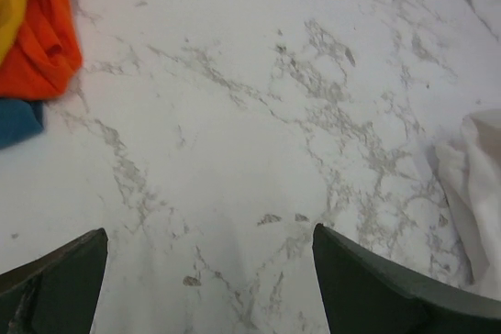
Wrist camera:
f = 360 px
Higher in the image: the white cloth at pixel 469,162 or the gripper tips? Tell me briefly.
In the image, the white cloth at pixel 469,162 appears higher than the gripper tips.
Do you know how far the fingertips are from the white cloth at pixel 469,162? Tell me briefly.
Measured at the fingertips, my distance to the white cloth at pixel 469,162 is 17.4 cm.
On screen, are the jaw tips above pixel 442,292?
Yes.
